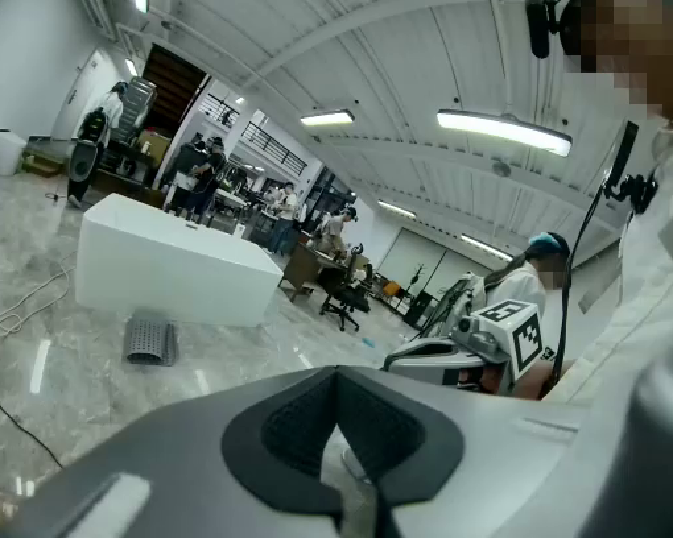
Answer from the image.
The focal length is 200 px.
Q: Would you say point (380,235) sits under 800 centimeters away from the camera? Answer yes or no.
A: Yes.
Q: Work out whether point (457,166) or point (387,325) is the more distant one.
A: Point (387,325).
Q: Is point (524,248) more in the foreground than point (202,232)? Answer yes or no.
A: No.
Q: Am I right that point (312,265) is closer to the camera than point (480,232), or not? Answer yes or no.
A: Yes.
